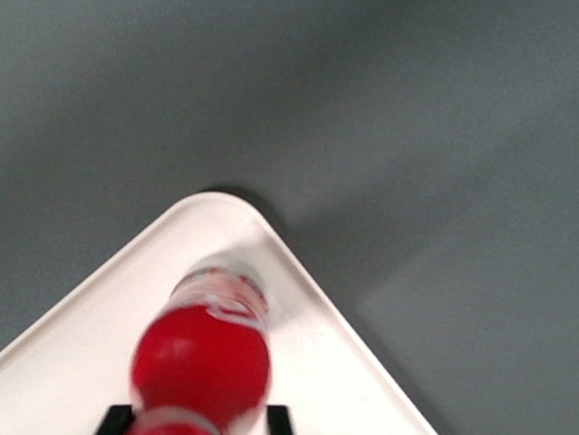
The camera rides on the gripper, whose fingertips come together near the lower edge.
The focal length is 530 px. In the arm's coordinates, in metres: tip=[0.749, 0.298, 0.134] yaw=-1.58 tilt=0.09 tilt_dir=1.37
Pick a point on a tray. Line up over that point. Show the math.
Tray: pixel (17, 431)
Going straight down, the gripper lands at: (192, 433)
Error right in the image ≈ -0.134 m
Error up in the image ≈ -0.072 m
Image right, in the arm's axes = (cos(yaw), sin(yaw)) = (cos(-1.58), sin(-1.58)) = (-0.009, -1.000)
Image up, in the arm's axes = (-sin(yaw), cos(yaw)) = (1.000, -0.009)
Move = error right * image right + error up * image up = -0.134 * (-0.009, -1.000) + (-0.072) * (1.000, -0.009) = (-0.071, 0.135) m
Target = tip + move = (0.749, 0.298) + (-0.071, 0.135) = (0.678, 0.433) m
Distance to move = sqrt((-0.071)^2 + 0.135^2) = 0.153 m
Lined up already (within 0.02 m)? 0.153 >= 0.02, so no
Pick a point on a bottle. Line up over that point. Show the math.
Bottle: pixel (199, 368)
Going straight down, the gripper lands at: (192, 433)
Error right in the image ≈ 0.002 m
Error up in the image ≈ 0.018 m
Image right, in the arm's axes = (cos(yaw), sin(yaw)) = (cos(-1.58), sin(-1.58)) = (-0.009, -1.000)
Image up, in the arm's axes = (-sin(yaw), cos(yaw)) = (1.000, -0.009)
Move = error right * image right + error up * image up = 0.002 * (-0.009, -1.000) + 0.018 * (1.000, -0.009) = (0.018, -0.002) m
Target = tip + move = (0.749, 0.298) + (0.018, -0.002) = (0.767, 0.296) m
Distance to move = sqrt(0.018^2 + (-0.002)^2) = 0.018 m
Lined up already (within 0.02 m)? 0.018 < 0.02, so yes
